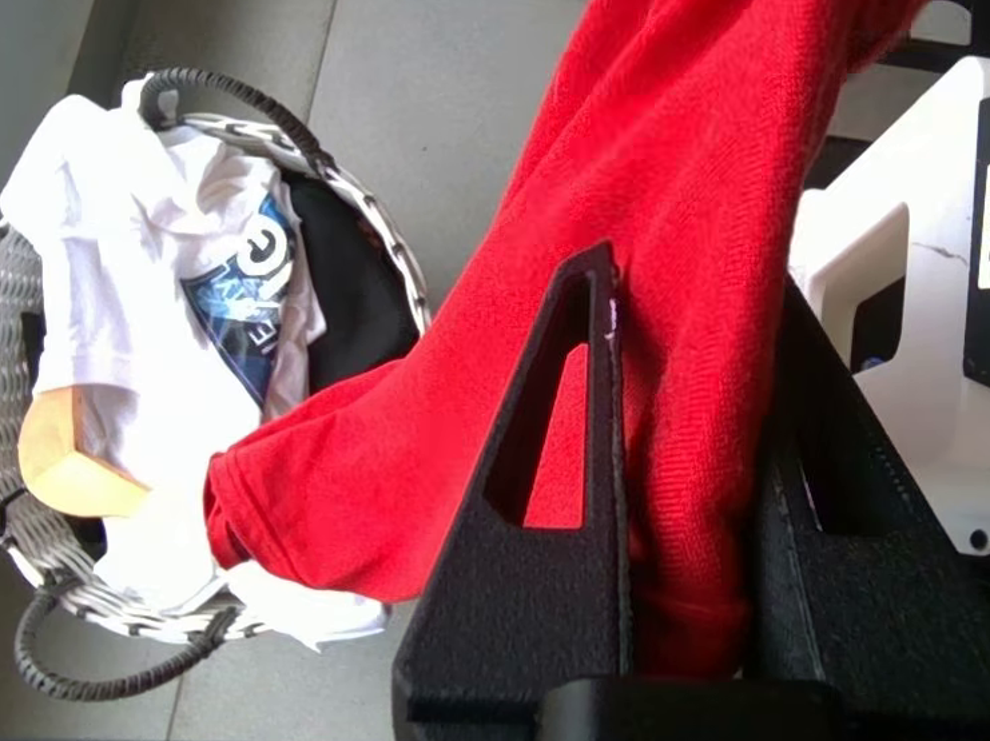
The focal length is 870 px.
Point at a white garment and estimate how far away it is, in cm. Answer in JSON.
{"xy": [147, 215], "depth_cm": 63.9}
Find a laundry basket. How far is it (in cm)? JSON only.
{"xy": [6, 289], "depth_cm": 66.1}
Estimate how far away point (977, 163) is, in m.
0.273
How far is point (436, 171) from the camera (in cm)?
101.6
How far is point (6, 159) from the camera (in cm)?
87.1
